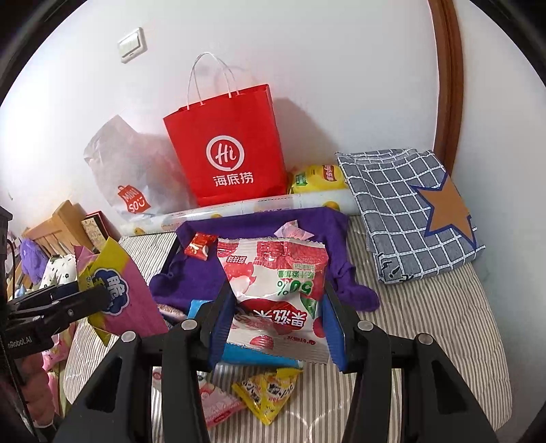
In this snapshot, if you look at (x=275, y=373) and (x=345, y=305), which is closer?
(x=345, y=305)

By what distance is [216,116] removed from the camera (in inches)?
13.62

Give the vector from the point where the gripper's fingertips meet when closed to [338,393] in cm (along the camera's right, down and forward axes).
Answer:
(7.7, 16.9, 7.1)

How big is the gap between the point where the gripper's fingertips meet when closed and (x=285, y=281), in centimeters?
3.5

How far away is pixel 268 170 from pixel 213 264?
0.222 meters

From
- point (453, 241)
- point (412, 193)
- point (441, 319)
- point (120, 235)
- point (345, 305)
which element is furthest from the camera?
point (120, 235)

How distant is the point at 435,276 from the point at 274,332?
338 millimetres

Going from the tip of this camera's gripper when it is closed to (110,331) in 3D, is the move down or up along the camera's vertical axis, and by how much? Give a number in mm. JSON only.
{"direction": "down", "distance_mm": 41}

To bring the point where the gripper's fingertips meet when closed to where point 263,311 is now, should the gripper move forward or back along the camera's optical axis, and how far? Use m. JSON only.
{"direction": "back", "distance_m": 0.029}

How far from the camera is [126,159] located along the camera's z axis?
0.366m

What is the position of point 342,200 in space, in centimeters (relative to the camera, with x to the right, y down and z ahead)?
(13.4, -6.3, 41.2)

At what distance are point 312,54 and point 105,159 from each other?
20.48 inches

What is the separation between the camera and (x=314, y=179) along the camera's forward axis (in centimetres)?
48.1

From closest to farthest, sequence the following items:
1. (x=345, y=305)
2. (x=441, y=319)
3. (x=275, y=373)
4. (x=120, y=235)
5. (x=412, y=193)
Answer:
(x=345, y=305) → (x=275, y=373) → (x=441, y=319) → (x=412, y=193) → (x=120, y=235)

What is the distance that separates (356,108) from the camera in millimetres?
422

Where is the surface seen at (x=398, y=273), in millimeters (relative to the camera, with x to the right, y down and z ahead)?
(187, 64, 281)

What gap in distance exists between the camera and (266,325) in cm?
10.8

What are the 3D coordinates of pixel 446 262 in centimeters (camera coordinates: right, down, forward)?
(30.5, 5.6, 28.5)

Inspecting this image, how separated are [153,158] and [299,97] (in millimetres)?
376

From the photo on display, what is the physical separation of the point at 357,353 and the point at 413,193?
42.5cm

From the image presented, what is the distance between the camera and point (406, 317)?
0.837 feet

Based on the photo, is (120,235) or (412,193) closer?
(412,193)

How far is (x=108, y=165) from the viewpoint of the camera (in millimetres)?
350

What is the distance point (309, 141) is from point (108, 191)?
0.558 meters

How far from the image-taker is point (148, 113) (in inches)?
16.75

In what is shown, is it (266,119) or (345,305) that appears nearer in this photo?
(345,305)

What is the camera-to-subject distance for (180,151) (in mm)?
403
